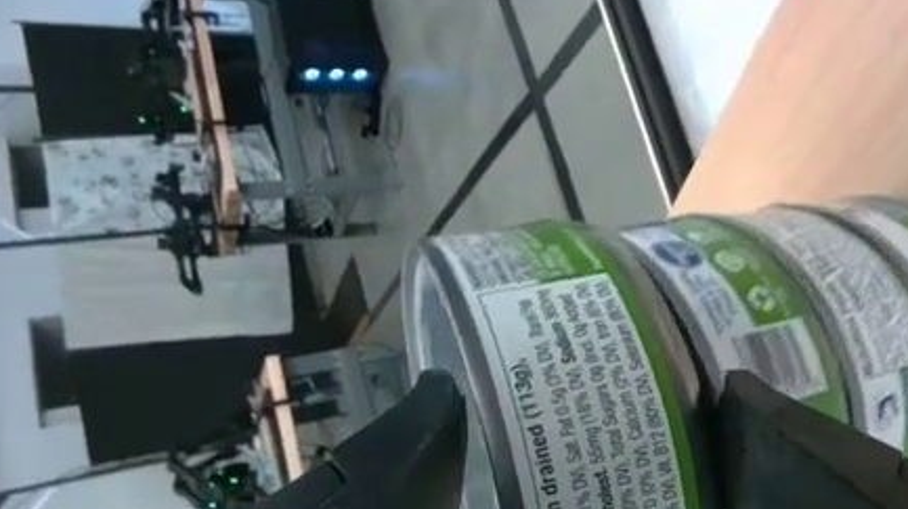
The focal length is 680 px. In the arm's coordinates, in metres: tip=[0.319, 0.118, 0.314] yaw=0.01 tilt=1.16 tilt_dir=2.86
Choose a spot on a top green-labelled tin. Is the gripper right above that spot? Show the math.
Top green-labelled tin: pixel (560, 430)
Going straight down, the gripper lands at: (892, 369)
Gap right in the image ~ 0.008 m, ignoring height (the point only appears left of the landing spot because of the viewpoint)
Gap up in the image ~ -0.001 m
Image right, in the arm's axes = (cos(yaw), sin(yaw)) = (cos(0.01), sin(0.01)) = (1.000, 0.010)
Image up, in the arm's axes = (-sin(yaw), cos(yaw)) = (-0.010, 1.000)
Move = gap right * image right + gap up * image up = 0.008 * (1.000, 0.010) + (-0.001) * (-0.010, 1.000) = (0.008, -0.001) m
Goal = tip + move = (0.319, 0.118) + (0.008, -0.001) = (0.327, 0.117) m
Length of the move = sqrt(0.008**2 + (-0.001)**2) = 0.008 m
Lined up (within 0.02 m)? 0.008 < 0.02, so yes
